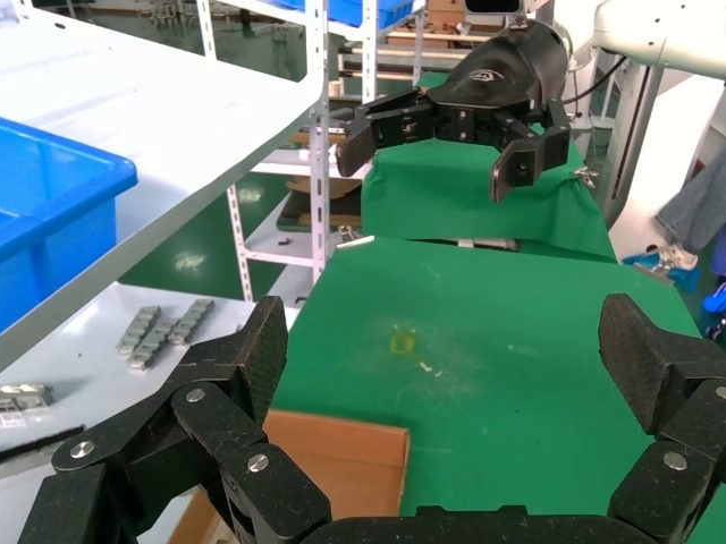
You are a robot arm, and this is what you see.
the cardboard box at x=338, y=459 camera range: 0.539 metres
the surface at x=126, y=237 depth (from camera): 0.372 metres
the surface at x=305, y=170 → the surface at x=336, y=391 length: 1.071 metres
